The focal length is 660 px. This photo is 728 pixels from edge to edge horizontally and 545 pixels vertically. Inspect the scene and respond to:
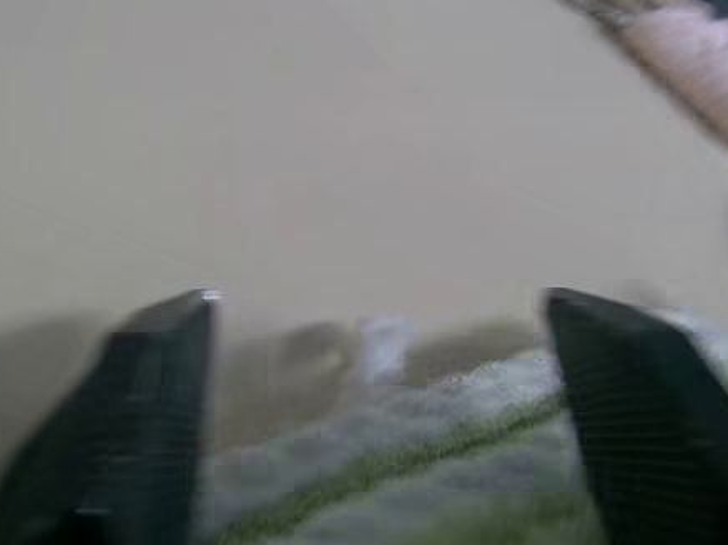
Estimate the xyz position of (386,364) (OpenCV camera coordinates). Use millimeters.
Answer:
(4, 18, 129)

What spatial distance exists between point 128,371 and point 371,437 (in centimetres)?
4.7

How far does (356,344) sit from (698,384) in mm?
68

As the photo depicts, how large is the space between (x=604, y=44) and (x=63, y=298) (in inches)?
18.48

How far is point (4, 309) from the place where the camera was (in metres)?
0.100

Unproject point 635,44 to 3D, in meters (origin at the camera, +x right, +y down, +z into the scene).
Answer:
(0.200, -0.169, 0.489)

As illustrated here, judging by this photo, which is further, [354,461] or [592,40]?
[592,40]

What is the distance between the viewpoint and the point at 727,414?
2.80 inches

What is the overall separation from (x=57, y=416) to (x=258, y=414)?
0.121 ft

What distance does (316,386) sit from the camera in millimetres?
116

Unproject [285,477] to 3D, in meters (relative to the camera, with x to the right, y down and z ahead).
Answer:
(-0.012, 0.031, 0.098)

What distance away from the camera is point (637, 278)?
229mm

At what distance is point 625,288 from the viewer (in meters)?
0.218

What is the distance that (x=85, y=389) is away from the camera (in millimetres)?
76

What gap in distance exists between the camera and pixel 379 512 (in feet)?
0.314

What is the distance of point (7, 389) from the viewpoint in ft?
0.298

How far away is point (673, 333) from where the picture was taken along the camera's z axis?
83 mm

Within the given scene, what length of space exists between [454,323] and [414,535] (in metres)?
0.065

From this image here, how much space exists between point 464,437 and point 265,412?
0.115 ft
